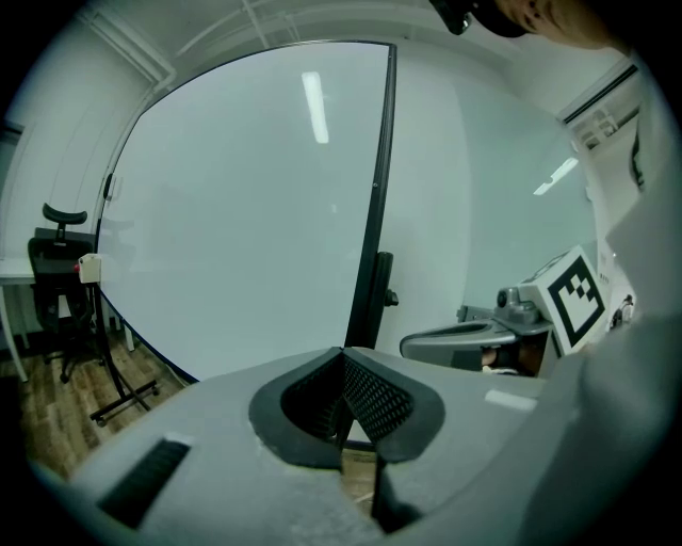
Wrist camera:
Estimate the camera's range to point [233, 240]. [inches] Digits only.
12.3

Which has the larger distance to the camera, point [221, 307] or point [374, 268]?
point [221, 307]

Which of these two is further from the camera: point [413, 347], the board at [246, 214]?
board at [246, 214]

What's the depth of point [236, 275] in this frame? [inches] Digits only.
12.5

